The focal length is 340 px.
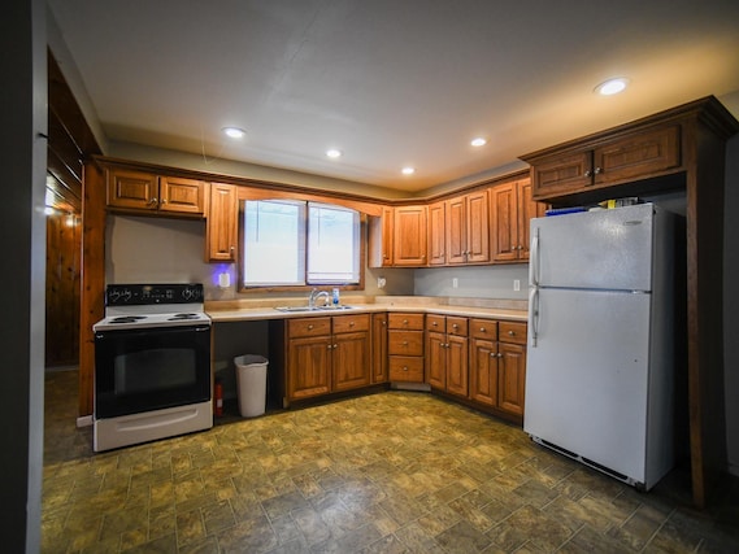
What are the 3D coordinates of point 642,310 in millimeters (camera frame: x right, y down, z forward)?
(1592, 197, 1990)

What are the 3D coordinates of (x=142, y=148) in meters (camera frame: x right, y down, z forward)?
(-2.14, -1.21, 3.15)

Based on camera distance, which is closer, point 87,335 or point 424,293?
point 87,335

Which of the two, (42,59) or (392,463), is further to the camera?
(392,463)

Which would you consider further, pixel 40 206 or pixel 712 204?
pixel 712 204

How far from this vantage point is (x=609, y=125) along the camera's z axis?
9.03 feet

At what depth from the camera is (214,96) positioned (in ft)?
7.62

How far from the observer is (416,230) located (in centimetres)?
425

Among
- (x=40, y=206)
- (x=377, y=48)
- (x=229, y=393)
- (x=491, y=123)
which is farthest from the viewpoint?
(x=229, y=393)

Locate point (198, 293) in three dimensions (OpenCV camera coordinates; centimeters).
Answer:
(-169, 17, 330)

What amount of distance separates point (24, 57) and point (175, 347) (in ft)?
6.72

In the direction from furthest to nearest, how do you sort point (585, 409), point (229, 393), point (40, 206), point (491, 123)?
point (229, 393), point (491, 123), point (585, 409), point (40, 206)

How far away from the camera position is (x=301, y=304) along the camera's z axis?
156 inches

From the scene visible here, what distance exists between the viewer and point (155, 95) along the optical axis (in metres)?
2.31

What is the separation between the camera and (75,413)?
3.16 m

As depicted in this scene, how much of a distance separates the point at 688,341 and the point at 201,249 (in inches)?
152

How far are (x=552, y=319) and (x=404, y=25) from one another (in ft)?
6.78

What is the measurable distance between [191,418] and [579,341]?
9.76ft

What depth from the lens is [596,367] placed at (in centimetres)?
218

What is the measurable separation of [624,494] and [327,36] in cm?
304

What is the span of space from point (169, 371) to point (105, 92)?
2.05 m

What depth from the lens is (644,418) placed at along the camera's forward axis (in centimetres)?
197

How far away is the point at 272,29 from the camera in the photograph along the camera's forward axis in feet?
5.57
